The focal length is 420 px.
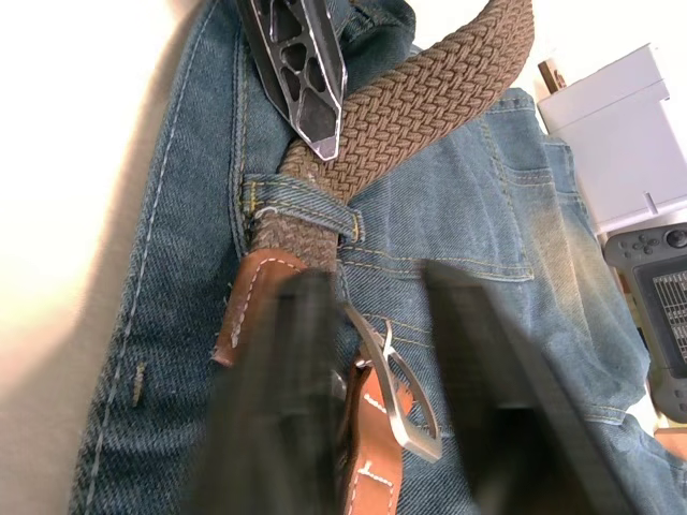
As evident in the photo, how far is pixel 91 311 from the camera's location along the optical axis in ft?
0.315

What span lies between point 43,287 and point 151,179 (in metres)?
0.034

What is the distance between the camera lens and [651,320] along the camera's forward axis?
0.479 m

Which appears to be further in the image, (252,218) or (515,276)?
(515,276)

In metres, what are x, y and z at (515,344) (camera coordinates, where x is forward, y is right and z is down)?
(0.069, 0.028, 0.015)

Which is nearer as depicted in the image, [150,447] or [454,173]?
[150,447]

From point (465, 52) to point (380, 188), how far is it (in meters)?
0.070

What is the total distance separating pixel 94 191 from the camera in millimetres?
104

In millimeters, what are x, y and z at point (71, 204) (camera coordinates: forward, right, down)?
(100, -65, -12)

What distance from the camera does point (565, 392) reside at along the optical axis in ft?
0.209

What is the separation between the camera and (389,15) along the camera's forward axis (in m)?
0.200

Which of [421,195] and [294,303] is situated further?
[421,195]

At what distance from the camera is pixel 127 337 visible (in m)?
0.090

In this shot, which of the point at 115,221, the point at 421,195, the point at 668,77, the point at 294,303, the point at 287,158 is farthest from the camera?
the point at 668,77

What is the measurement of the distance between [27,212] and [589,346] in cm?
33.6

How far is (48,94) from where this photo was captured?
0.337 feet

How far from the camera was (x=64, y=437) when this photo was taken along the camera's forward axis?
87mm

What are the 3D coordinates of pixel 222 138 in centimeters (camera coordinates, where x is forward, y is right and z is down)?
(12.3, -3.5, -3.4)

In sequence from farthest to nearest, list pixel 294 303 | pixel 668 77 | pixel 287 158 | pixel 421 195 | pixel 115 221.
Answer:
pixel 668 77, pixel 421 195, pixel 287 158, pixel 115 221, pixel 294 303

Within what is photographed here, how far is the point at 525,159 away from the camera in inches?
14.44

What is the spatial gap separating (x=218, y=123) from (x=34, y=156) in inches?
1.85

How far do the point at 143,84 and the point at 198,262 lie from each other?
5.8 cm

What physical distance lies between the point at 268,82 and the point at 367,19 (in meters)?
0.087
